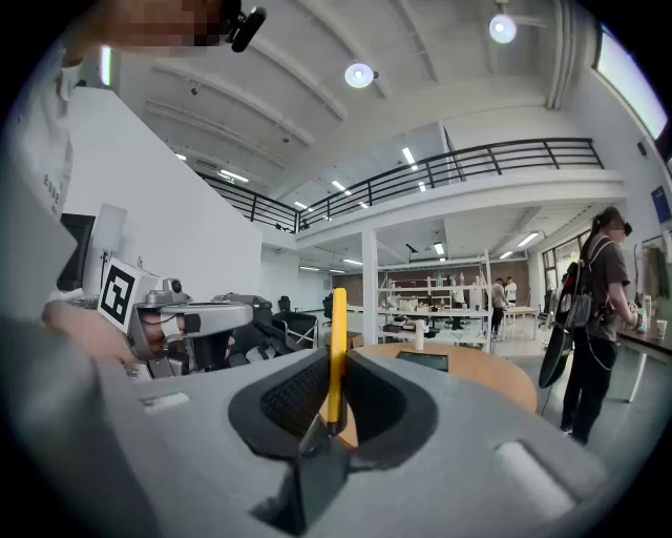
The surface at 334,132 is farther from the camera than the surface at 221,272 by 8.0 ft.
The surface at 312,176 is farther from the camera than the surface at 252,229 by 8.4 ft.
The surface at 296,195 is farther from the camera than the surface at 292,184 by 6.3 ft.
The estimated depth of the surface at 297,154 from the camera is 16.4 ft.
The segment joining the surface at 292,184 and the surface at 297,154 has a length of 3.8 ft.
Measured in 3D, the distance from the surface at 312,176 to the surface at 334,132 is 5.2 ft.
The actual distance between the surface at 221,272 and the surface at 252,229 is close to 2.8 ft.
